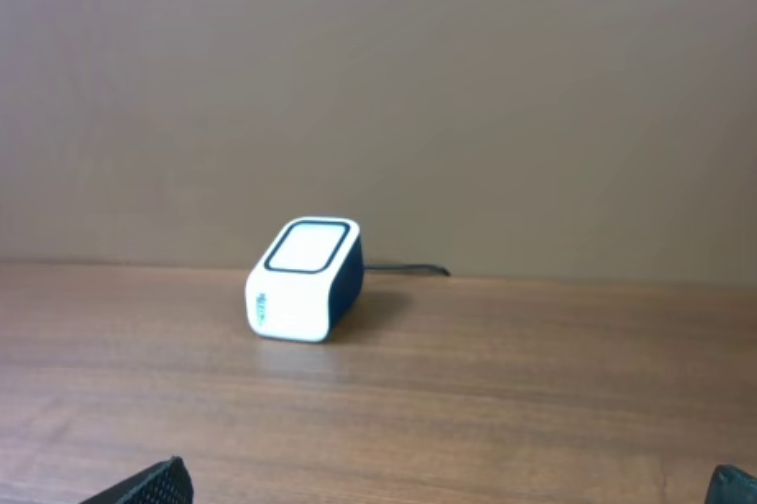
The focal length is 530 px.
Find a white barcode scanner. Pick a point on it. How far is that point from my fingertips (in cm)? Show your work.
Where the fingertips would meet: pixel (447, 489), depth ≈ 9.5 cm
White barcode scanner: pixel (306, 278), depth ≈ 50.0 cm
Forward = object depth − fingertip depth = 50.0 − 9.5 = 40.5 cm
Right of the fingertips ≈ -13.3 cm
Down from the fingertips ≈ -4.9 cm
Straight-line distance = √(forward² + right² + down²) = √(40.5² + (-13.3)² + (-4.9)²) = 42.9 cm
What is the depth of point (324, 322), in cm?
50.0
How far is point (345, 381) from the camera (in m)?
0.451
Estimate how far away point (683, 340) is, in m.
0.489
